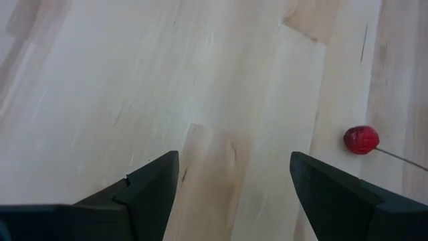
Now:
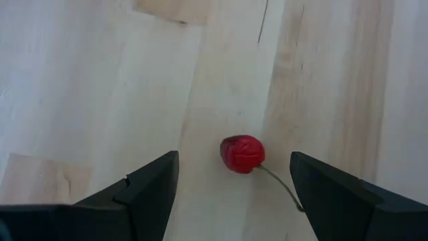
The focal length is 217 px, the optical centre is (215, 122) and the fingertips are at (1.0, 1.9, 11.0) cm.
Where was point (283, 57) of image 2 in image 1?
[375, 75]
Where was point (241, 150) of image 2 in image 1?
[368, 136]
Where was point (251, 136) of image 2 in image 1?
[369, 126]
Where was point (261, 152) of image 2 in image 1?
[378, 138]
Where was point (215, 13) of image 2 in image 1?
[334, 37]
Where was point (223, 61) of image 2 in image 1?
[339, 72]
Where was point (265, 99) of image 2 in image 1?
[366, 103]
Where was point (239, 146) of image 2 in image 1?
[366, 133]
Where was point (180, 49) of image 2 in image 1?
[313, 59]
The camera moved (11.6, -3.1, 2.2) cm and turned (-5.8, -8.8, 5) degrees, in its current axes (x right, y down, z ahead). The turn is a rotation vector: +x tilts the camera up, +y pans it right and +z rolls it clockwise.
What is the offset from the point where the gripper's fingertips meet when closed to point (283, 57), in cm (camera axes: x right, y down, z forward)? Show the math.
Match in image 1: (375, 75)
Lens distortion: small
Without the rotation = (375, 75) rotated by (5.8, 8.8, -5) degrees = (434, 25)
Disparity in x = 434 − 283 = 151 px
Pixels from centre = 434 − 215 = 219 px
Depth = (focal length × move right − pixels from centre × move ahead) ÷ disparity = (217 × 11.6 − 219 × 2.2) ÷ 151 = (2517.2 − 481.8) ÷ 151 = 2035.4 ÷ 151 = 13.5 cm
Right of the camera = (x − centre x) × depth ÷ focal length = (283 − 215) × 13.5 ÷ 217 = 4.2 cm
Down from the camera = (y − centre y) × depth ÷ focal length = (57 − 122) × 13.5 ÷ 217 = -4.0 cm
From the fingertips = (right, down, depth) − fingertips = (4.2, -4.0, 13.5) − (1.0, 1.9, 11.0) = (3.2, -5.9, 2.5) cm
Between the fingers? no
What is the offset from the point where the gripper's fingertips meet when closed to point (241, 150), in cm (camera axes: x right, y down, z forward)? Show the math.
Match in image 1: (368, 136)
Lens distortion: small
Without the rotation = (368, 136) rotated by (5.8, 8.8, -5) degrees = (425, 98)
Disparity in x = 425 − 241 = 184 px
Pixels from centre = 425 − 215 = 210 px
Depth = (focal length × move right − pixels from centre × move ahead) ÷ disparity = (217 × 11.6 − 210 × 2.2) ÷ 184 = (2517.2 − 462) ÷ 184 = 2055.2 ÷ 184 = 11.2 cm
Right of the camera = (x − centre x) × depth ÷ focal length = (241 − 215) × 11.2 ÷ 217 = 1.3 cm
Down from the camera = (y − centre y) × depth ÷ focal length = (150 − 122) × 11.2 ÷ 217 = 1.4 cm
From the fingertips = (right, down, depth) − fingertips = (1.3, 1.4, 11.2) − (1.0, 1.9, 11.0) = (0.3, -0.5, 0.2) cm
Between the fingers? yes
